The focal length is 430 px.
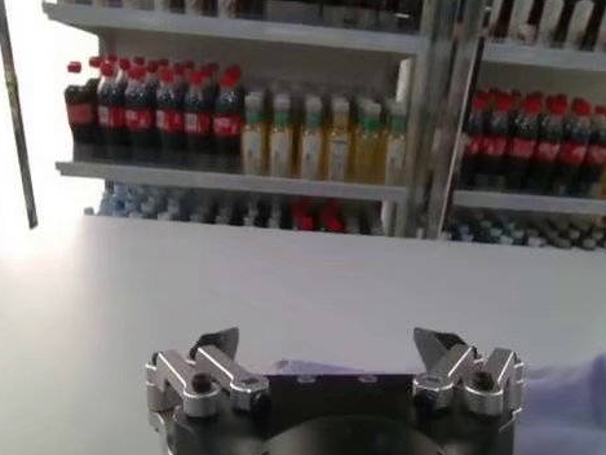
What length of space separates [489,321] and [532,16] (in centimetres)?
92.6

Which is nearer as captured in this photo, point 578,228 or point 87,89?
point 87,89

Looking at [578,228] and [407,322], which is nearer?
[407,322]

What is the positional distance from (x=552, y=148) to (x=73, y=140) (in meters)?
1.203

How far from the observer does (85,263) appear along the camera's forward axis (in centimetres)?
44.6

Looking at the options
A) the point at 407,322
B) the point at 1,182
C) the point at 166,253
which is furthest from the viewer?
the point at 1,182

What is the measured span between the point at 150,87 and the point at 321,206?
556mm

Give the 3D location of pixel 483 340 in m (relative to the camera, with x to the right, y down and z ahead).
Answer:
(0.162, 0.101, 0.380)

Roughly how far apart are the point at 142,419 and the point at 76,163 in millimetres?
947

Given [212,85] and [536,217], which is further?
[536,217]

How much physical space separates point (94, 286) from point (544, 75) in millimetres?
1433

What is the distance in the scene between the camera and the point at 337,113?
104.4 cm

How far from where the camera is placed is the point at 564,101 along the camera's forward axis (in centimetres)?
118.1

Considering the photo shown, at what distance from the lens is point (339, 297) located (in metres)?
0.427

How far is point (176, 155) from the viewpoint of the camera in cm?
106.9

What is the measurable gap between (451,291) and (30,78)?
1.670 meters

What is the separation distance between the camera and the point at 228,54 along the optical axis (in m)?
1.288

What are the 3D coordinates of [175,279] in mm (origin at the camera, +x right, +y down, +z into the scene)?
(-130, 53, 432)

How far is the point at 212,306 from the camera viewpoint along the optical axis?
0.394m

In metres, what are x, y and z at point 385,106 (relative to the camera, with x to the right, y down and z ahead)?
(0.210, -0.307, 1.089)

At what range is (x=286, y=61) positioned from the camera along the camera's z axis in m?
1.302

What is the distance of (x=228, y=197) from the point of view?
133.6cm

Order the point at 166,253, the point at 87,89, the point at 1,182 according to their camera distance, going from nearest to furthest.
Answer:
the point at 166,253 → the point at 87,89 → the point at 1,182
